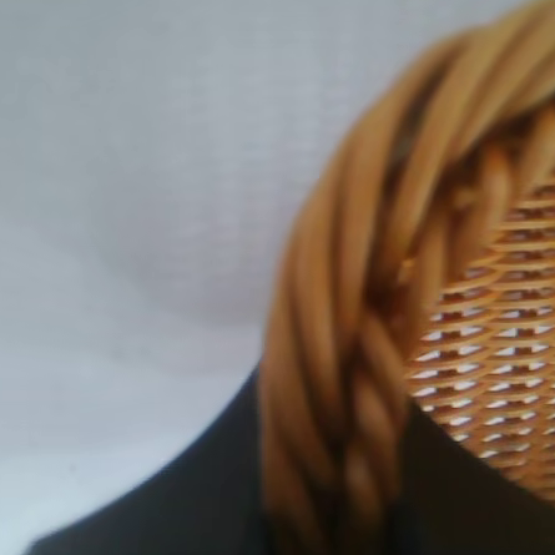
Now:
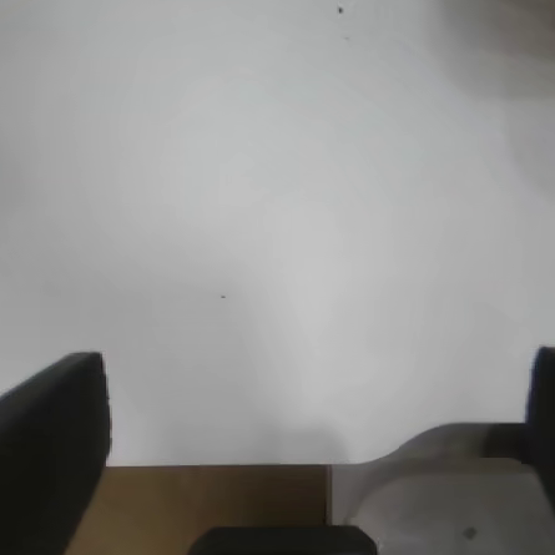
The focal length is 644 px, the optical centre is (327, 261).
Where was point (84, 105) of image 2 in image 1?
out of view
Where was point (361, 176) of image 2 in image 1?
out of view
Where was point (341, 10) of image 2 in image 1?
out of view
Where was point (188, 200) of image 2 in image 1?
out of view
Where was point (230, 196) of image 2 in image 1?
out of view
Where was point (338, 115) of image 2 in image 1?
out of view
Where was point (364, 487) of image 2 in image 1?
out of view
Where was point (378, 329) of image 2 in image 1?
out of view
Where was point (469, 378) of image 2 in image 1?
out of view
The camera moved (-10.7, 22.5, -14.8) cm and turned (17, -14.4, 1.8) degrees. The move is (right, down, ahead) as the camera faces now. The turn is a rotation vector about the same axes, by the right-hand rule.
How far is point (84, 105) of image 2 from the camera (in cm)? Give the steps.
Match in image 1: out of view, so can't triangulate
Depth ≈ 34.2 cm
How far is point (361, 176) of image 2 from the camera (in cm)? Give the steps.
Match in image 1: out of view, so can't triangulate
Depth ≈ 35.4 cm
